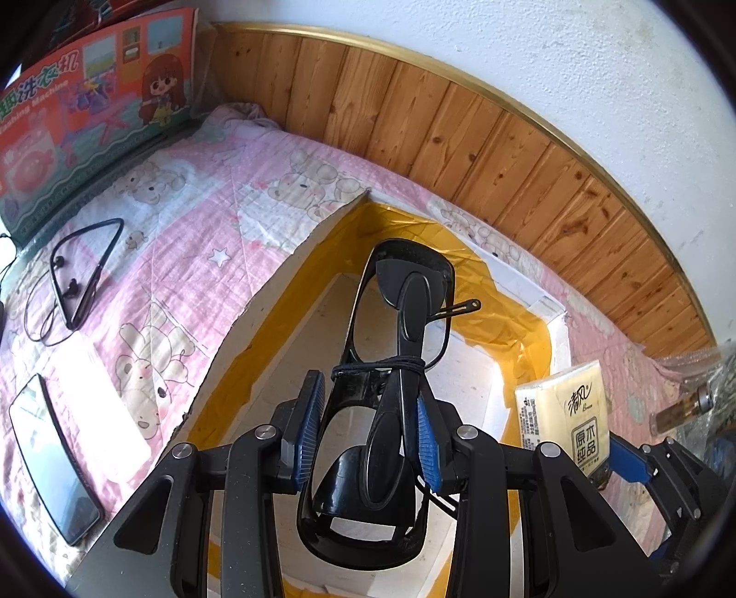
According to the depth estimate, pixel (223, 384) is 15.0cm from the camera.
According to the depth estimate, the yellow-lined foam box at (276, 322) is 19.8cm from the camera.
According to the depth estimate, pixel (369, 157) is 47.7cm from the camera.
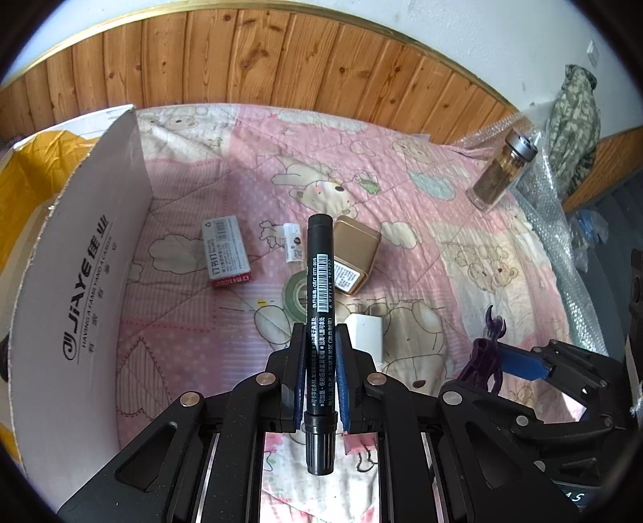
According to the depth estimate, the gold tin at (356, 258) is 20.8cm from the camera.
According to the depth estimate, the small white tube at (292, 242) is 24.4cm from the camera.
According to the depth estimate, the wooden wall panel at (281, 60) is 33.9cm from the camera.
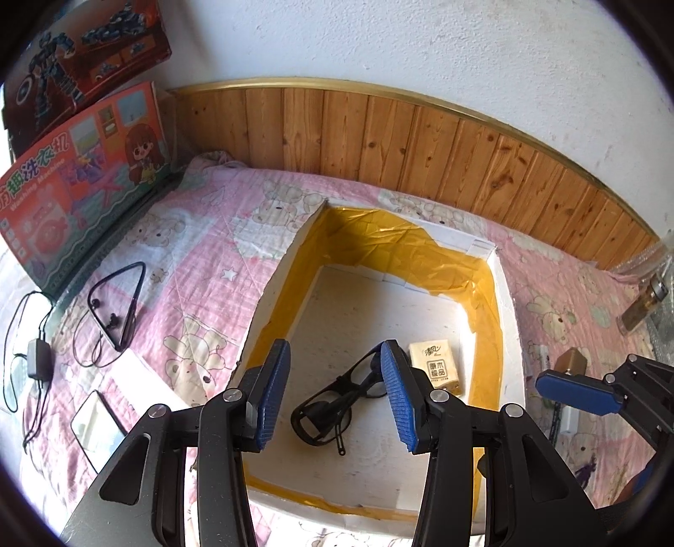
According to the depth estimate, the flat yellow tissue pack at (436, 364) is 26.9cm from the camera.
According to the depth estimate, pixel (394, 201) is 51.7cm from the camera.
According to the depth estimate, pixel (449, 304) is 35.7cm from the camera.
